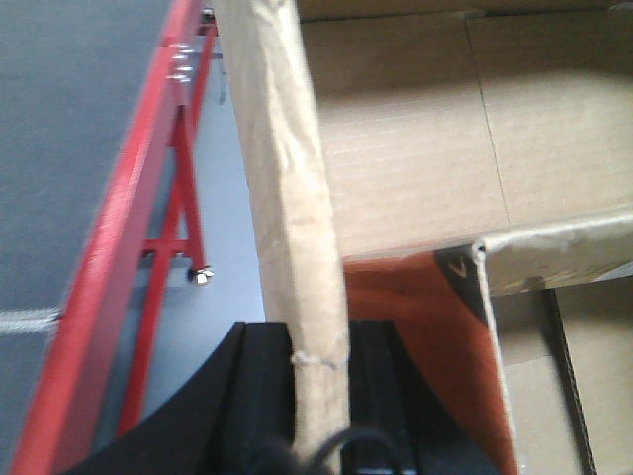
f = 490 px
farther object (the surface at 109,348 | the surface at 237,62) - The surface at 109,348
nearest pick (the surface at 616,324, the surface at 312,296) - The surface at 312,296
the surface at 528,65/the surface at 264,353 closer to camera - The surface at 264,353
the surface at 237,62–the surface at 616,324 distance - 11.4 in
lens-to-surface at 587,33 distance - 13.3 in
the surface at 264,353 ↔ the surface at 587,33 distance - 13.8 in
